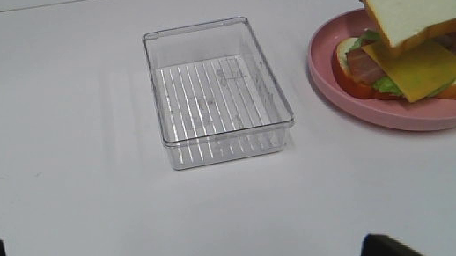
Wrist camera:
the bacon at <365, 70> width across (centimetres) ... 3
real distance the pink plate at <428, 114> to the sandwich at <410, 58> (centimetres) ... 7
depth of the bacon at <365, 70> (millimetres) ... 491
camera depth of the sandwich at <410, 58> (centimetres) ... 49
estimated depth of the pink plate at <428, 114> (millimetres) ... 474
